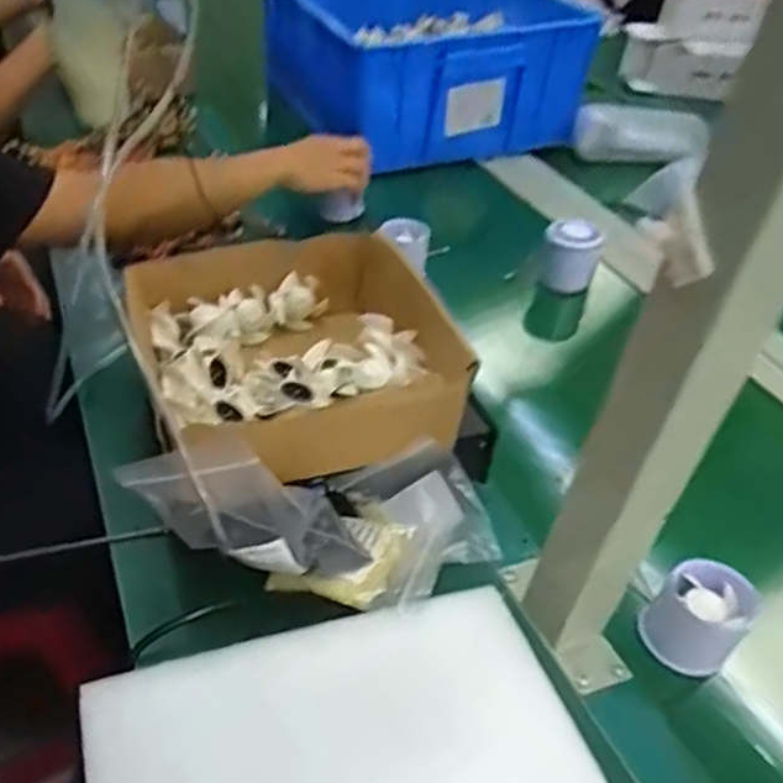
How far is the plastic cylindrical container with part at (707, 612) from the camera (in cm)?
47.8
